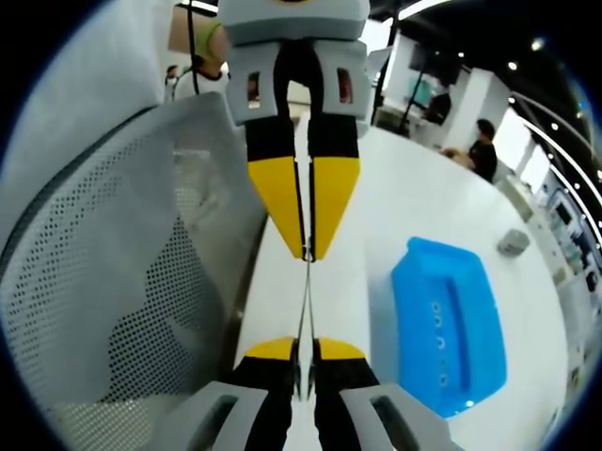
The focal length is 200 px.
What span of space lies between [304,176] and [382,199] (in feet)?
0.433

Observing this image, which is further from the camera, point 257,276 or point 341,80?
point 257,276

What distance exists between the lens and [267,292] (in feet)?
0.574

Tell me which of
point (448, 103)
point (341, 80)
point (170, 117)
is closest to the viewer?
point (341, 80)

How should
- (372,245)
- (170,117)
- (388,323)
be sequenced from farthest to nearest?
(372,245) → (388,323) → (170,117)

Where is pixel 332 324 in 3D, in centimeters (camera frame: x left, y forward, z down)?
(-2.5, 16.5, 7.5)

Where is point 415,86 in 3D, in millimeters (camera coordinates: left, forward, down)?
(-1002, 1185, -1377)

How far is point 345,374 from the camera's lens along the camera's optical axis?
0.065 meters

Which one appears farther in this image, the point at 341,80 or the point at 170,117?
the point at 170,117

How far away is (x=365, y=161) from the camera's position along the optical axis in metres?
0.390

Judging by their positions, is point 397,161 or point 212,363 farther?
point 397,161

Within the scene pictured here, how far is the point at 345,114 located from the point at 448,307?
0.772 ft

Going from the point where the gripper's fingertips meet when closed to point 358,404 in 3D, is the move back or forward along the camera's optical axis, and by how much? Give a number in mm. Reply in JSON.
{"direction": "back", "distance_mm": 81}

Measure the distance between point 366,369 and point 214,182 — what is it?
0.205 m

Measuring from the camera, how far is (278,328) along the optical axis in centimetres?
15.5

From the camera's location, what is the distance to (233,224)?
21.2 cm

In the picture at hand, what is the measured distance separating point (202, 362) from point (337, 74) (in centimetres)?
23.4

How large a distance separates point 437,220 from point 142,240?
41.6cm

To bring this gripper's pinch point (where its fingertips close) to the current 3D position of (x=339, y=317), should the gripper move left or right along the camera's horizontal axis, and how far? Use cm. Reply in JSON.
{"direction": "right", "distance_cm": 2.8}

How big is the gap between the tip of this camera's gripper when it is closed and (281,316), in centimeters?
4.4

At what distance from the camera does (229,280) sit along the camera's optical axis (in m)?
0.194

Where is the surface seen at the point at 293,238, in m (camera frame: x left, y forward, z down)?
(0.005, 0.092, -0.001)

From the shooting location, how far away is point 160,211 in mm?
138

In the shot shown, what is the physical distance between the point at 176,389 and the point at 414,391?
19.6cm

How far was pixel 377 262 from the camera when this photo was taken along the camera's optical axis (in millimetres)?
218

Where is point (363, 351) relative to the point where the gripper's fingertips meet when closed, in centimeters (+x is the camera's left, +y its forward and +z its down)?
(-4.9, 2.6, 3.7)

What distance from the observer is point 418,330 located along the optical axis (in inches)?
5.33
